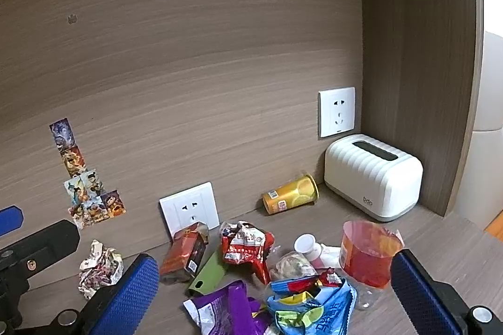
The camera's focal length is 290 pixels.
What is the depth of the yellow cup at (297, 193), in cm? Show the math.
Actual size ~ 9.7 cm
Edges: (265, 209), (316, 185)
Apparent size = sqrt((316 - 265)**2 + (209 - 185)**2) = 56 px
Depth = focal length * actual size / apparent size = 290 * 9.7 / 56 = 50.2 cm
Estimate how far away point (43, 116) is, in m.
0.272
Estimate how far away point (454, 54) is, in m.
0.335
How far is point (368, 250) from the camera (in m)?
0.276
